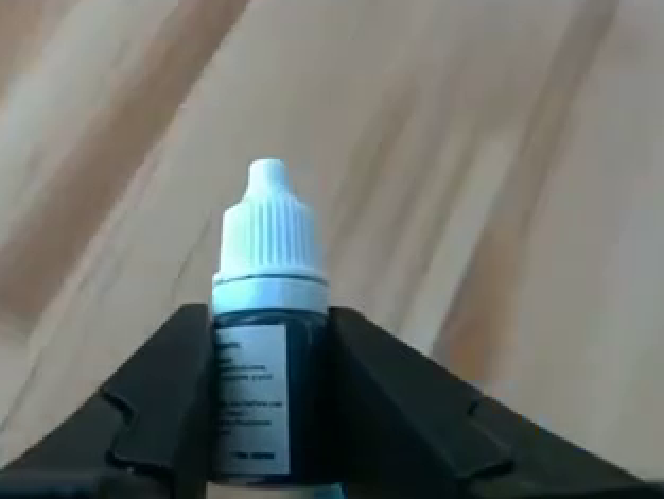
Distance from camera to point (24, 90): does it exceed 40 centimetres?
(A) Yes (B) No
(B)
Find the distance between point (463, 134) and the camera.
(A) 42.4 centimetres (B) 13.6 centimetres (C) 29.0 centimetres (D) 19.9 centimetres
(D)
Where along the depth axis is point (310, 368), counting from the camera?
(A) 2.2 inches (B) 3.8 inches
(B)
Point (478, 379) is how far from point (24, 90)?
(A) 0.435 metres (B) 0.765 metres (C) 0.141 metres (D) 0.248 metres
(C)
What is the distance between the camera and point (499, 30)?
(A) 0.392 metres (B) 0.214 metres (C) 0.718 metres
(B)
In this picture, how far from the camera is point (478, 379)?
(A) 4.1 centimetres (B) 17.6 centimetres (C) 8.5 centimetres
(B)
